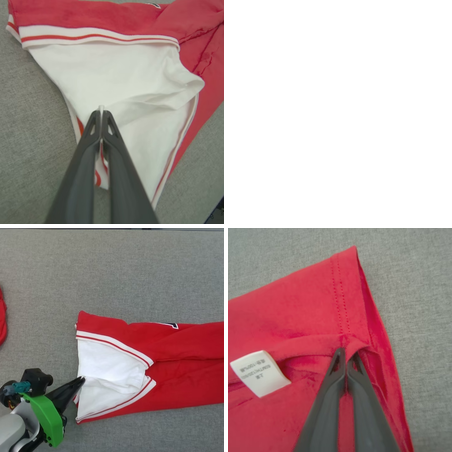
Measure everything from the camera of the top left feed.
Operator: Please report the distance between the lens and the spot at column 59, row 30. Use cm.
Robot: about 13.4 cm
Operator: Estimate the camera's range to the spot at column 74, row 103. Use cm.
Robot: about 12.0 cm
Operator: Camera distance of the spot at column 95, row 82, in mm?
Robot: about 133 mm
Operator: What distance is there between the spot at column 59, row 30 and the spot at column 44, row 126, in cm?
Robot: about 8.9 cm
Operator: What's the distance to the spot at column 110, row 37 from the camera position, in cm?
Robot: about 15.5 cm
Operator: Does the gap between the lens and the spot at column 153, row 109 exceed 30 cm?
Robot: no
